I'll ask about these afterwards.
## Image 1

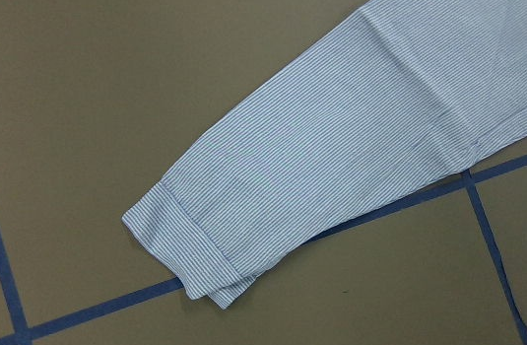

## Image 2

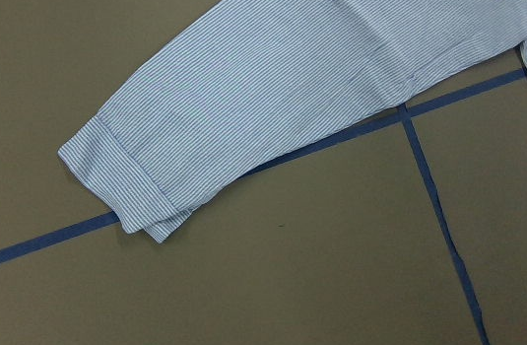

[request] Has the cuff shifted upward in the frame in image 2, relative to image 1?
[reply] yes
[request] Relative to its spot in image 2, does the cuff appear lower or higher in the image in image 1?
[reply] lower
